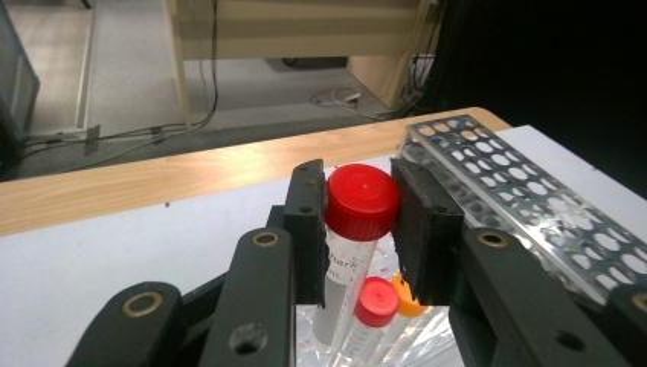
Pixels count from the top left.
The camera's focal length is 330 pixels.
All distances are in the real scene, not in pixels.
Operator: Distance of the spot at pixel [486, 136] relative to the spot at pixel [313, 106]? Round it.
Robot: 5 ft.
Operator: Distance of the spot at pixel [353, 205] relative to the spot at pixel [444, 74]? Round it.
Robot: 5 ft.
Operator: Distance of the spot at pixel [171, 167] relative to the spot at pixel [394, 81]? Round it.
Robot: 6 ft.
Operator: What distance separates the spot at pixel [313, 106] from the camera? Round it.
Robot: 6 ft.
